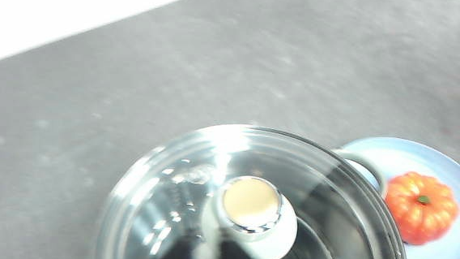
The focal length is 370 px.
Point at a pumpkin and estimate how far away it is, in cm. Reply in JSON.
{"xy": [421, 205], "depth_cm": 39.9}
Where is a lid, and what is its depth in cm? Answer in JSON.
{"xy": [330, 214], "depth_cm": 34.3}
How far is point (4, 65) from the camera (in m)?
0.658
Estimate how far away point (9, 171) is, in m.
0.516
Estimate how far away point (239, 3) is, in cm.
75.0
